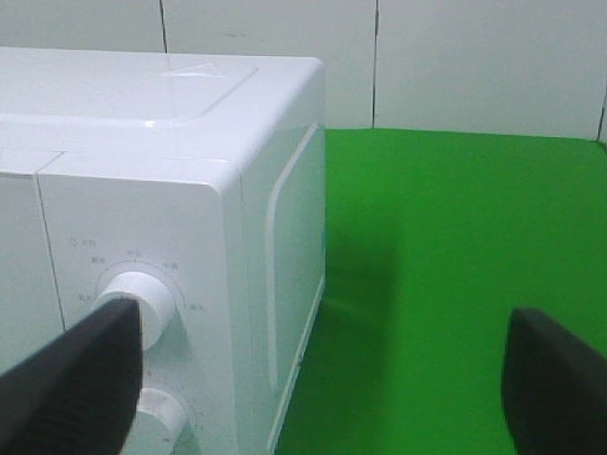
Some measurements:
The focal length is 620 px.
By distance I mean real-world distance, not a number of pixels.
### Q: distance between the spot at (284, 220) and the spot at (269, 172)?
roughly 5.2 centimeters

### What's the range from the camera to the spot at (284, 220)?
roughly 41.8 centimeters

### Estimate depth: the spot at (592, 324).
roughly 57.4 centimeters

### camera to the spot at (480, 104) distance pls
roughly 97.9 centimeters

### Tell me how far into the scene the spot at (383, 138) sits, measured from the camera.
roughly 101.1 centimeters

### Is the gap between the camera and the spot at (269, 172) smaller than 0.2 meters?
no

